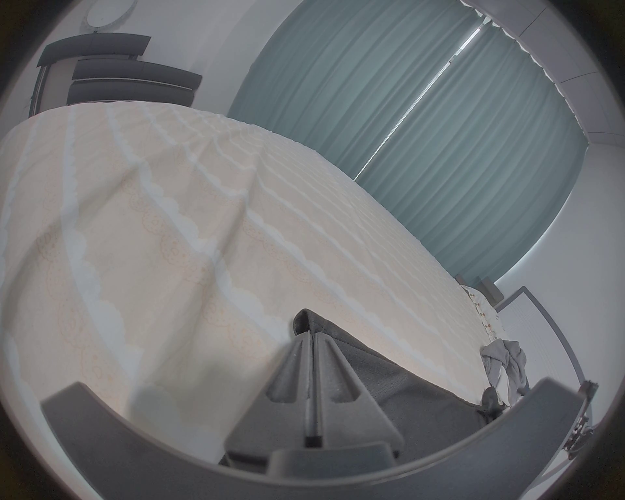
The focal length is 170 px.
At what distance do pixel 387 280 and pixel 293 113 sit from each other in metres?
1.645

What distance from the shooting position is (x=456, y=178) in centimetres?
101.7

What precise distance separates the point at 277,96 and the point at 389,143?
43.61 inches

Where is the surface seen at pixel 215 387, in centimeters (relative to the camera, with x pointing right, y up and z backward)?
(-4.6, -6.6, -6.0)

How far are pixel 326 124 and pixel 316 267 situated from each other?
1498mm

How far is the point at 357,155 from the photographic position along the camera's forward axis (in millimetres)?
1239

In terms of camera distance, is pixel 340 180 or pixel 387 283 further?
pixel 340 180

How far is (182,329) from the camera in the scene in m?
0.068

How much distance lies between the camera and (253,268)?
0.125m

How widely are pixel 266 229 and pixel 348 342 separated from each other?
126 millimetres

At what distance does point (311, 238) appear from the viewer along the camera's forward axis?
0.206 metres

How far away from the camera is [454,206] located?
3.610ft

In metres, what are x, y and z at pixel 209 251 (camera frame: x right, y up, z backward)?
(-0.071, -0.001, -0.107)

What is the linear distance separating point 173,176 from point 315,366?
20.0 cm

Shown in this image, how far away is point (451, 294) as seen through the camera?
1.851 feet

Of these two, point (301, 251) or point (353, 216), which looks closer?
point (301, 251)

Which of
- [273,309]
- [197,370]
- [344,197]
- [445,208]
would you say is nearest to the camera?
[197,370]

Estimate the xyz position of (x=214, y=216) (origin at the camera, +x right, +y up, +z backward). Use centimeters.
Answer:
(-8.5, 2.9, -13.3)

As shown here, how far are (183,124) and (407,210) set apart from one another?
4.820 ft

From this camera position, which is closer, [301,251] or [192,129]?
[301,251]

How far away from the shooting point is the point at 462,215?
3.604 feet

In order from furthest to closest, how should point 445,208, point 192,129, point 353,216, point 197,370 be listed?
point 445,208 → point 353,216 → point 192,129 → point 197,370

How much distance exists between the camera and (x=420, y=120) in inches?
37.39
